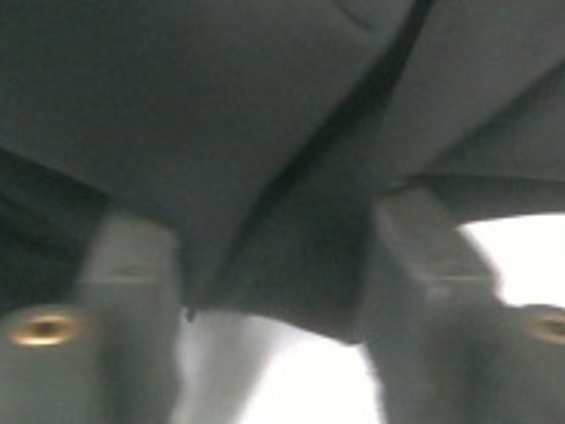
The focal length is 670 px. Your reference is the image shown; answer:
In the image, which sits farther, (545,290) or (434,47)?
(545,290)

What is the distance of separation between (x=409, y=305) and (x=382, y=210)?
0.057 ft

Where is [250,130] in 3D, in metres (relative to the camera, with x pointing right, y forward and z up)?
(-0.005, 0.088, 0.011)

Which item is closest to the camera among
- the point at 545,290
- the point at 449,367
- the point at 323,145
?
the point at 449,367

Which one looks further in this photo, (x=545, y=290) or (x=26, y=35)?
(x=545, y=290)

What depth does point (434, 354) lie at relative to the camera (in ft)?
0.238

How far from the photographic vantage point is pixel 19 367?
6.2 cm

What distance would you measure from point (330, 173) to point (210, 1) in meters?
0.029

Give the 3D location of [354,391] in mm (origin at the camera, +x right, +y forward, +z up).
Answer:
(13, 130, -34)

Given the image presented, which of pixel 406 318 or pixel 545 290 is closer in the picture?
pixel 406 318

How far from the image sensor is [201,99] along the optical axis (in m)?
0.087

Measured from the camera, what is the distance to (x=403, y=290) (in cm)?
7.7

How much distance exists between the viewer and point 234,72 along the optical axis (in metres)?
0.087

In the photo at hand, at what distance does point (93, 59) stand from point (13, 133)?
15 millimetres

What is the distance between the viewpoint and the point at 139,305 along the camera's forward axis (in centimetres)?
7.2

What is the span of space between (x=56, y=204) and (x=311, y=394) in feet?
0.203

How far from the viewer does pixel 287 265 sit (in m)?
0.095

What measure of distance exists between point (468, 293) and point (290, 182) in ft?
0.099

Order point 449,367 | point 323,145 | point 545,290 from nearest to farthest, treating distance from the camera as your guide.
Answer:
point 449,367 < point 323,145 < point 545,290

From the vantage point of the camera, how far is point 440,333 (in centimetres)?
7.3

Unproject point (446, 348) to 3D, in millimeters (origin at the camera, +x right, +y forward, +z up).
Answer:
(17, 73, -14)

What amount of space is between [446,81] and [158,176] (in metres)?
0.043

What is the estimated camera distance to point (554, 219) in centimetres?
15.7
